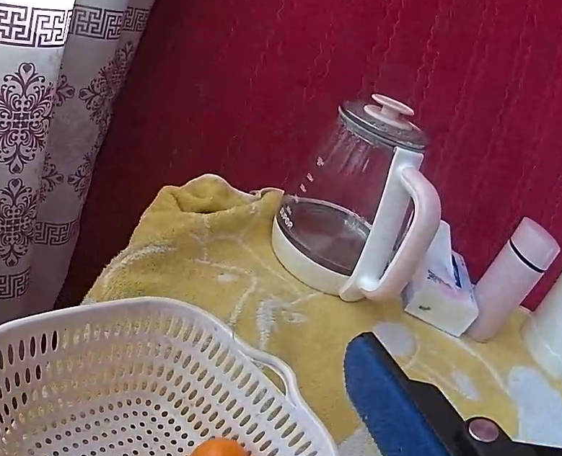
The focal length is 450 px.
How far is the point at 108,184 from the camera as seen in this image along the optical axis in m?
0.93

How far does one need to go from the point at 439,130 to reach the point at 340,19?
0.29 metres

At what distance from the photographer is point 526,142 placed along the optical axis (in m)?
0.86

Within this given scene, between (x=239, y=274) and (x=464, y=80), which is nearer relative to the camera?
(x=239, y=274)

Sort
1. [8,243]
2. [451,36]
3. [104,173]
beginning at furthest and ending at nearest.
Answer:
[104,173] → [451,36] → [8,243]

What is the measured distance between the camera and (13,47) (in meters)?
0.41

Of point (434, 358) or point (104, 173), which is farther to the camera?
point (104, 173)

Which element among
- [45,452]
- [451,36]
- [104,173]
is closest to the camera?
[45,452]

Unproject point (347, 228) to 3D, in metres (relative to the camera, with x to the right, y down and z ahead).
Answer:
(0.071, 0.000, 0.468)

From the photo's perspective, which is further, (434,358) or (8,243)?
(8,243)

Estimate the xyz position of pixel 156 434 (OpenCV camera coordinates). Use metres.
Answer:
(-0.072, 0.132, 0.252)

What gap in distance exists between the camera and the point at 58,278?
81.2 centimetres

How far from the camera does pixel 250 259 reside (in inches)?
18.79

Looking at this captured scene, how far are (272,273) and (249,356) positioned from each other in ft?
0.72

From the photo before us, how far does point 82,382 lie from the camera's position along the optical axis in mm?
235

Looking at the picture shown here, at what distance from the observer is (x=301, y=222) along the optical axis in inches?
18.93

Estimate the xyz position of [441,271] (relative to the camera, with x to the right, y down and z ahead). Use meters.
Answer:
(0.203, 0.054, 0.526)

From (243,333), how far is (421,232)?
0.18 metres

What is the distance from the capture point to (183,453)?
0.25 metres

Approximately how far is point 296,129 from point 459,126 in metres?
0.35

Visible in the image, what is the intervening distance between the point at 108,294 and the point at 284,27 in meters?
0.69

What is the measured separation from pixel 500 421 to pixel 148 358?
0.38 meters

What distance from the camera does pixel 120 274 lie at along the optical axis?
342 mm
